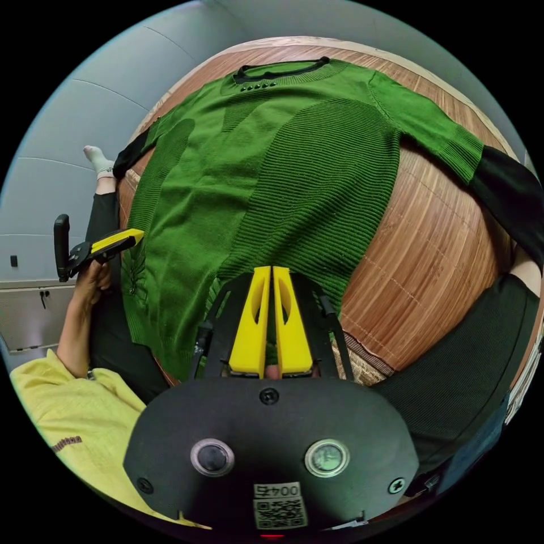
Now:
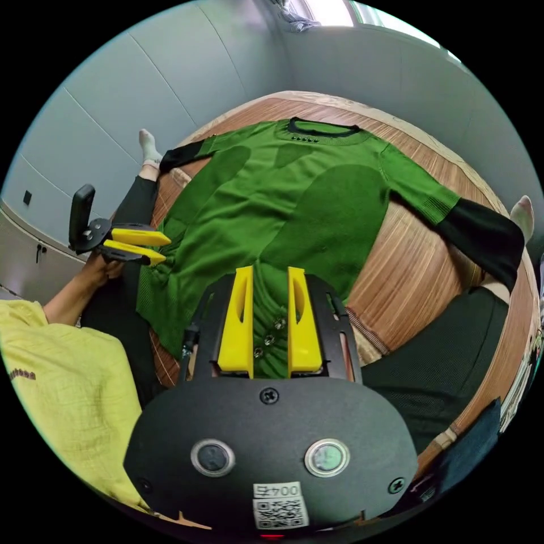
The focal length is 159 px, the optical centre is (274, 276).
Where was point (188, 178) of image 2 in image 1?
[138, 179]
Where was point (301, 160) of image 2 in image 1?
[256, 112]
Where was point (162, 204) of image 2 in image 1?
[124, 215]
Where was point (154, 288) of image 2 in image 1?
[140, 314]
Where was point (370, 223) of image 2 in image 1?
[376, 191]
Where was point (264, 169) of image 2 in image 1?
[210, 138]
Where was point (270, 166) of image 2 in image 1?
[216, 133]
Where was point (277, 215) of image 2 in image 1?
[234, 203]
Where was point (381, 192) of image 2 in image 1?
[386, 136]
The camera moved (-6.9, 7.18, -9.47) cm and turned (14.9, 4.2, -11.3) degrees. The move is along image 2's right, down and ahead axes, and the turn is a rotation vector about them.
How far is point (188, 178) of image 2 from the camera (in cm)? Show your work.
Match in image 1: (138, 179)
Lens distortion: too large to triangulate
Depth ≈ 46.8 cm
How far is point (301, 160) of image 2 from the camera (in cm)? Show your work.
Match in image 1: (256, 112)
Lens distortion: too large to triangulate
Depth ≈ 36.1 cm
